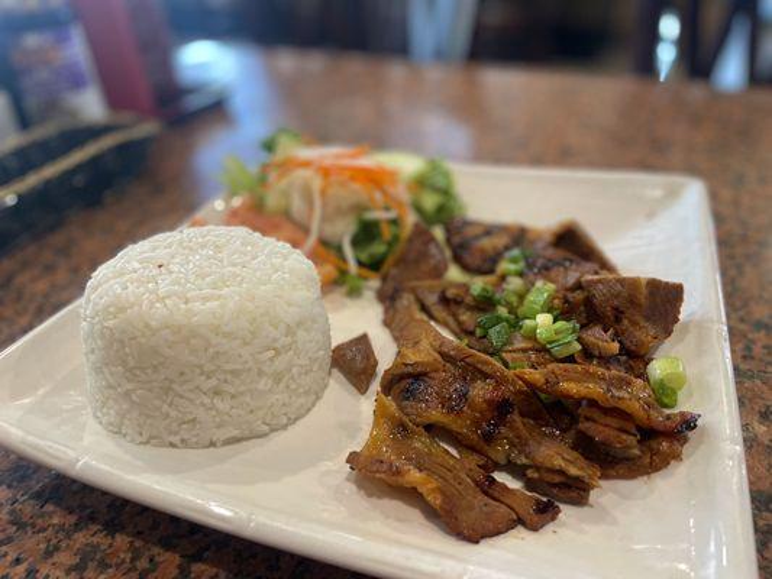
Tell me the distance between the camera and the small piece of meat at (609, 394).
[A] 0.349 meters
[B] 0.050 meters
[C] 0.096 meters
[D] 0.183 meters
[A]
Please tell me the depth of the mound of white rice at (203, 337) as seen from the camera.
[A] 0.362 meters
[B] 2.252 meters
[C] 0.666 meters
[D] 1.225 meters
[A]
How far does the camera sit from the grilled pork slice at (471, 398)?
[A] 0.359 meters
[B] 0.776 meters
[A]
How far away does the spot at pixel (642, 400) sit from the point where this was shot?
[A] 0.354 meters
[B] 0.119 meters
[C] 0.205 meters
[A]
How much distance lies between the mound of white rice at (203, 337) and the small piece of meat at (609, 394), point to point?
[A] 0.313 meters
[B] 0.076 meters
[C] 0.154 meters
[C]
Estimate depth: the spot at pixel (241, 254).
[A] 0.400 meters
[B] 0.704 meters
[C] 2.175 meters
[D] 1.237 meters
[A]
